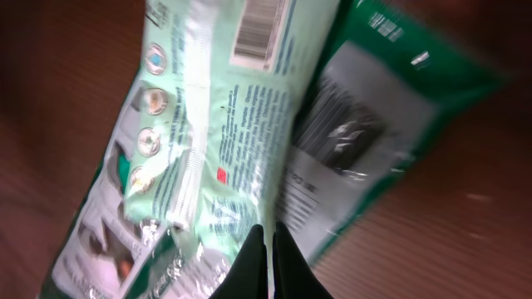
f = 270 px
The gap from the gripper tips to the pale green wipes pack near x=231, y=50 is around 2.9 in.
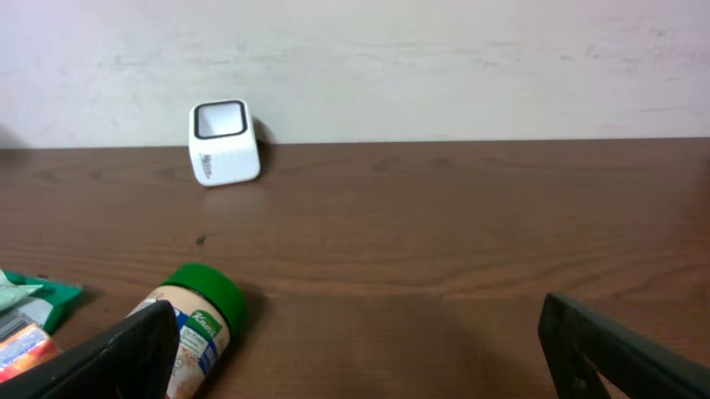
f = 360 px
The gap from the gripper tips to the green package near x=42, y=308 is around 13.1 in.
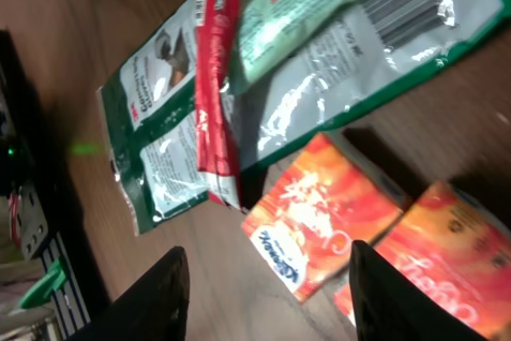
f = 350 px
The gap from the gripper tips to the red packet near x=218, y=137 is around 4.3 in.
